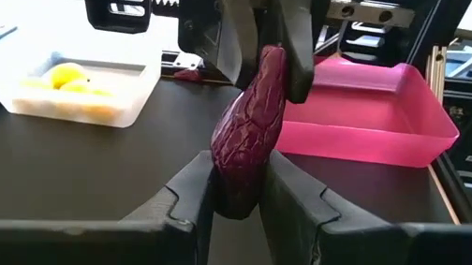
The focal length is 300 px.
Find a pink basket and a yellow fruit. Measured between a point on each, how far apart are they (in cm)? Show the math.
Pink basket: at (372, 118), depth ≈ 50.6 cm
Yellow fruit: at (66, 73), depth ≈ 52.9 cm
Difference across the image ≈ 52.8 cm
Depth difference = 52.9 - 50.6 = 2.3 cm
Straight-line distance = √(difference across the image² + depth difference²) = √(52.8² + 2.3²) = 52.9 cm
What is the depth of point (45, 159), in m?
0.440
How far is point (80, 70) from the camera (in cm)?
54.3
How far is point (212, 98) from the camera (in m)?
0.555
